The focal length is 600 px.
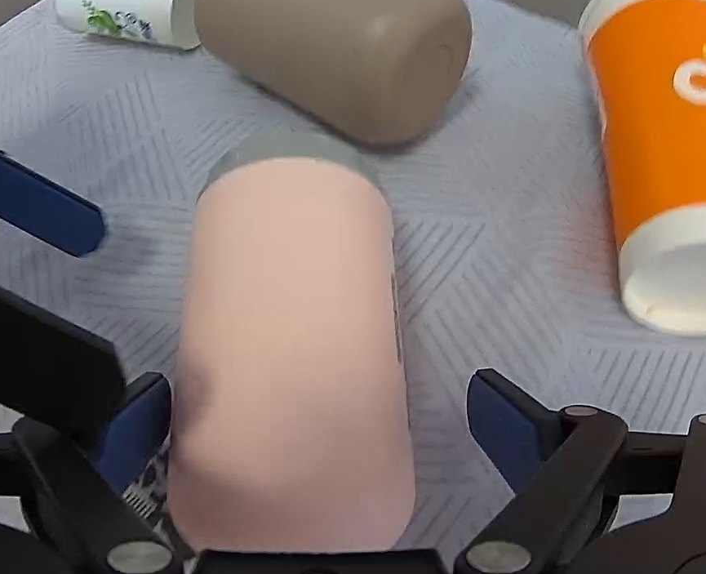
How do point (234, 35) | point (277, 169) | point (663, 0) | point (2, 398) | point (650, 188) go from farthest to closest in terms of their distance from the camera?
point (234, 35) → point (663, 0) → point (650, 188) → point (277, 169) → point (2, 398)

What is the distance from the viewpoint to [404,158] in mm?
248

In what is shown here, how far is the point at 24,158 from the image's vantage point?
254 mm

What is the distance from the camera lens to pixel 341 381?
12.1 cm

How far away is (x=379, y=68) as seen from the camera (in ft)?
0.681

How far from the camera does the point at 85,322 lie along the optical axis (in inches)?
7.96

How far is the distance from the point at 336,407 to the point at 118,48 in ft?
0.904

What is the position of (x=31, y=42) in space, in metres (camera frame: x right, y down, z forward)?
(-0.196, -0.147, 0.313)

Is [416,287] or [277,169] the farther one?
[416,287]

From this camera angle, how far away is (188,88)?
27.9 cm

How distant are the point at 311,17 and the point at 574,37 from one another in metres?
0.172

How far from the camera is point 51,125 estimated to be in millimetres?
268

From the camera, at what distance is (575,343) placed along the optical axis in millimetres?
197

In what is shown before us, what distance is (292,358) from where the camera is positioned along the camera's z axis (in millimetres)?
121

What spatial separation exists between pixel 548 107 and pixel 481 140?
0.044m

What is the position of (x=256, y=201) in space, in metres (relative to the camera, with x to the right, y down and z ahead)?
(-0.023, -0.021, 0.144)

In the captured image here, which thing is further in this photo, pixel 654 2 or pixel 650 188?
pixel 654 2

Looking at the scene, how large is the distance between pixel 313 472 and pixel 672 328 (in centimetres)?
15.1

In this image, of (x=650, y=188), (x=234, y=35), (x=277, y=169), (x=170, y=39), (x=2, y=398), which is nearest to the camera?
(x=2, y=398)

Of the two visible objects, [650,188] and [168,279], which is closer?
[650,188]

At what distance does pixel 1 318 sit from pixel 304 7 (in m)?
0.174

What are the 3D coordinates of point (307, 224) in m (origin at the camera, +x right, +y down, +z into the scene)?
(-0.011, -0.015, 0.140)

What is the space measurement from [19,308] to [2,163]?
0.343 feet
